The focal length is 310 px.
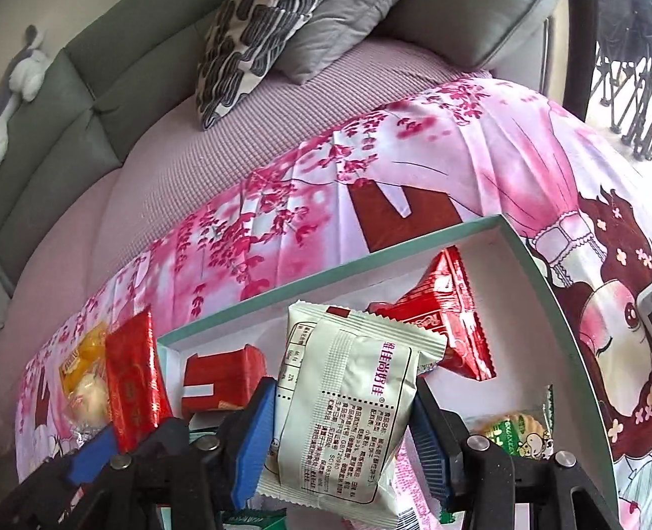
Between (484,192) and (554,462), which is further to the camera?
(484,192)

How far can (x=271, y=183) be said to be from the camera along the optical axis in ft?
1.084

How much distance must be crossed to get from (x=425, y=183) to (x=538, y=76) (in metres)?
0.447

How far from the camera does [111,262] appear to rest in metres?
0.422

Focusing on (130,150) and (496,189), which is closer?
(496,189)

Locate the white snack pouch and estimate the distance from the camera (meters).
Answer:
[359, 401], 0.100 meters

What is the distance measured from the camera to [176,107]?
683 mm

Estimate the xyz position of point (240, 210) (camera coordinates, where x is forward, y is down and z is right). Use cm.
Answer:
(32.7, -6.1, -9.3)

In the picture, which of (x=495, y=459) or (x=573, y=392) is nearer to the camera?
(x=495, y=459)

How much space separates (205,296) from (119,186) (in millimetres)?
494

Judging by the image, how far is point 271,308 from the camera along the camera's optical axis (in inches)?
8.78

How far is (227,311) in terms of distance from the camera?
222mm

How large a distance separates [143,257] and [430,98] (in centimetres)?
41.9

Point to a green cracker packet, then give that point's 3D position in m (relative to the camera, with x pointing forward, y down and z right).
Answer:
[518, 431], at (0.119, 0.083, 0.100)

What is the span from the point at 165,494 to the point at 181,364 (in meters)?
0.210

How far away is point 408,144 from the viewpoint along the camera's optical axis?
290 millimetres

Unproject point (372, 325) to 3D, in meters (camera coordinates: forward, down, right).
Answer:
(0.115, 0.023, 0.018)

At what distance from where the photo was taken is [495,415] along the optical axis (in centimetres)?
13.6

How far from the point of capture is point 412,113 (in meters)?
0.309
